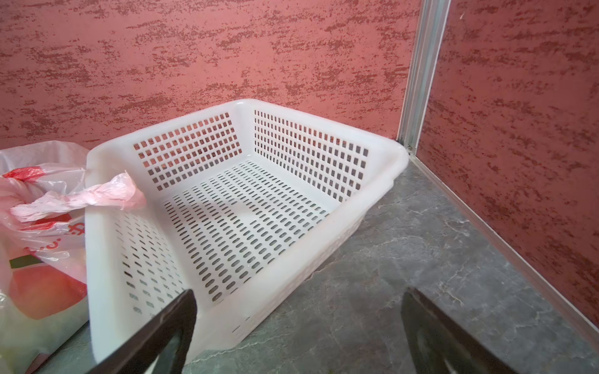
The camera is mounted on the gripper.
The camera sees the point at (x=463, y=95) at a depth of 13.2 in.
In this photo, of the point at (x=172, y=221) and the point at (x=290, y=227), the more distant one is the point at (x=172, y=221).
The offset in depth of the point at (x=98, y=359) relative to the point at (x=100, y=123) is -13.3 in.
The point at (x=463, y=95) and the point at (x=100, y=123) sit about 26.6 in from each other.
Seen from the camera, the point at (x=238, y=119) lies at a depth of 16.4 in.
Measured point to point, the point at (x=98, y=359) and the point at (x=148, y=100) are 17.2 in apart.
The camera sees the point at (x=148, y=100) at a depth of 16.2 in.
